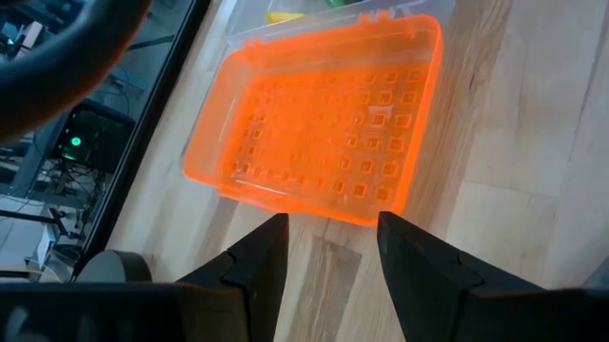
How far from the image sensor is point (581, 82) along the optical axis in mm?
155

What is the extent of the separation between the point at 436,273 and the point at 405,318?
0.079 ft

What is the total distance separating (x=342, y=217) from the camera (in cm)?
18.5

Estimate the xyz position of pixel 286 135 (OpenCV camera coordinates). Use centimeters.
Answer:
(-1.7, -3.3, 26.5)

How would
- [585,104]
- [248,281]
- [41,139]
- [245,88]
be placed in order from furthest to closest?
[41,139]
[245,88]
[585,104]
[248,281]

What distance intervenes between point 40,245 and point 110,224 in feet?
10.559

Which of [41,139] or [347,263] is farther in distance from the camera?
[41,139]

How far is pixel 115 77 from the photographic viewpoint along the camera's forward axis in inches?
111.87

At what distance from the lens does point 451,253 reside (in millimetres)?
73

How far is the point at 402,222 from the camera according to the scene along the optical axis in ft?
0.313

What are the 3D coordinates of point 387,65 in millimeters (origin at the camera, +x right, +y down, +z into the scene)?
(59, -79, 223)

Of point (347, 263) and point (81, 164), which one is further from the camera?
point (81, 164)

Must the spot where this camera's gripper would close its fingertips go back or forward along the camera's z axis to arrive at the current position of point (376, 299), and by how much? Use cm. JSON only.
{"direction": "forward", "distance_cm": 7.2}

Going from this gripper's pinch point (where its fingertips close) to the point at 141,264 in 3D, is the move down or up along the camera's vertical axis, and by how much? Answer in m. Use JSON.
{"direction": "down", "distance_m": 0.080}

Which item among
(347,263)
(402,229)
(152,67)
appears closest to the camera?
(402,229)

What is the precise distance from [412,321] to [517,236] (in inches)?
4.15

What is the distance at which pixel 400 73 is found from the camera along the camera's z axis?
21.7 cm

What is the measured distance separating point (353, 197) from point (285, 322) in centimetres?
9.9

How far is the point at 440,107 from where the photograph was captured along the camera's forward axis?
0.196 meters

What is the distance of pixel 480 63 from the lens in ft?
0.621

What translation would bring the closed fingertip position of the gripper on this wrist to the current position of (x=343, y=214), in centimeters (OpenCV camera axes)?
(1.4, 0.7, 8.8)

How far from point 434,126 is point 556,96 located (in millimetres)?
62

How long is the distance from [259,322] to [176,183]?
32.1 centimetres

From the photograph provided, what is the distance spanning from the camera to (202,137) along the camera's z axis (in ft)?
0.994

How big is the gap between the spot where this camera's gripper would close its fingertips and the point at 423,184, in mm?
99

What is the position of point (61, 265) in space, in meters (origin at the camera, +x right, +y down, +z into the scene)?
(-0.322, 0.120, 0.400)

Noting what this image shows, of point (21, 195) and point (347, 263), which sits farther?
point (21, 195)
